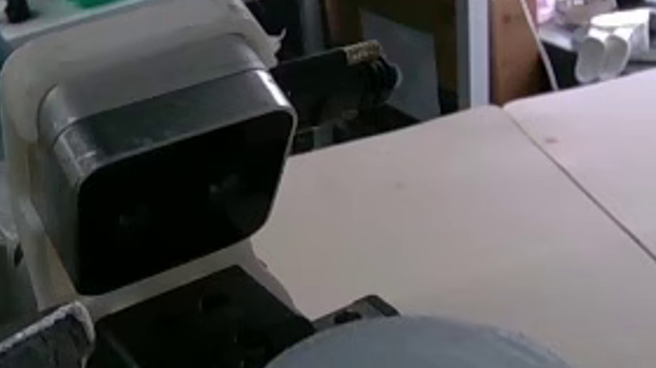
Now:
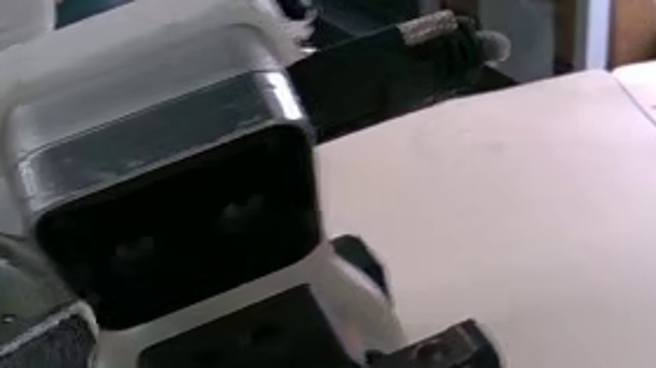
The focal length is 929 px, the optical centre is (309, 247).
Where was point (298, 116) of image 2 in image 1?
moved
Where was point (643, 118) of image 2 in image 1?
[537, 151]
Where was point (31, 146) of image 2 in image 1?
moved
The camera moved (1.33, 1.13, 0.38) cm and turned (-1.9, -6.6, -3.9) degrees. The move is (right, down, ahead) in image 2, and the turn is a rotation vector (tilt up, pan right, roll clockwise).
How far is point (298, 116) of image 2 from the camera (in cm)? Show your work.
Match in image 1: it moved, so can't triangulate
Estimated depth ~ 12.5 cm
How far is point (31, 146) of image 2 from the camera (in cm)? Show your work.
Match in image 1: it moved, so can't triangulate
Estimated depth ~ 13.2 cm
